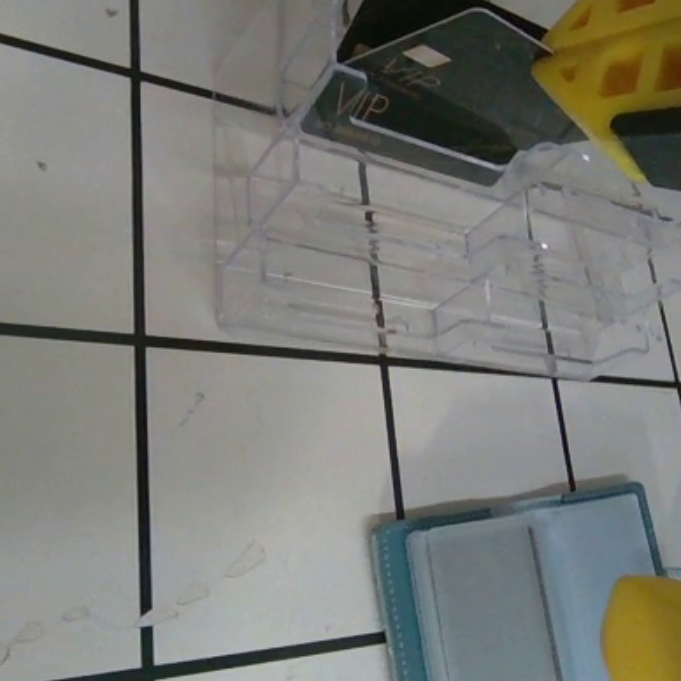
Looking at this wrist-camera photo, should the end effector go up or down to be pointed right at the black credit card located at 446,99? Use a full sentence.
Answer:
To be aimed dead at the black credit card located at 446,99, I should move in my camera view up.
The black credit card located at 446,99 sideways from the fingers: how far? Roughly is fine. Use a full sentence.
Answer:
The lateral move that lines the hand up with the black credit card located at 446,99 is 55 mm right.
would 200 mm of forward travel leave the gripper short of the black credit card located at 446,99
Answer:
No
